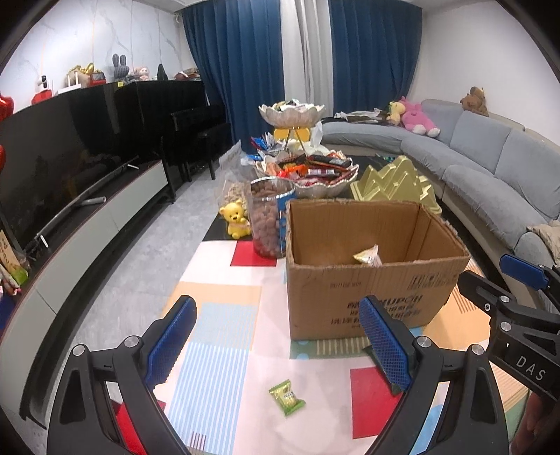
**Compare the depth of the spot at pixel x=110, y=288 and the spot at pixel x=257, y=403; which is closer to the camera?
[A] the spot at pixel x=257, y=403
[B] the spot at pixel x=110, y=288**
A

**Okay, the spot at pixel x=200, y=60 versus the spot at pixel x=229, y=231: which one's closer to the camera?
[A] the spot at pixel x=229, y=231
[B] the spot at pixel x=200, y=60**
A

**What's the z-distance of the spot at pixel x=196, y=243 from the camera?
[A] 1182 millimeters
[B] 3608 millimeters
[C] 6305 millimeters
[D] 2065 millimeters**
A

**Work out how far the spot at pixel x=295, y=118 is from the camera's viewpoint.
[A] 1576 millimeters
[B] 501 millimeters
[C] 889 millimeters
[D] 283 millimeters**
B

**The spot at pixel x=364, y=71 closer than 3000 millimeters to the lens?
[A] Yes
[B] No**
A

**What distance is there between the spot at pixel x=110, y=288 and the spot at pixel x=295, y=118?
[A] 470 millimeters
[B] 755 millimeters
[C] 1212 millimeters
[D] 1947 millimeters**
C

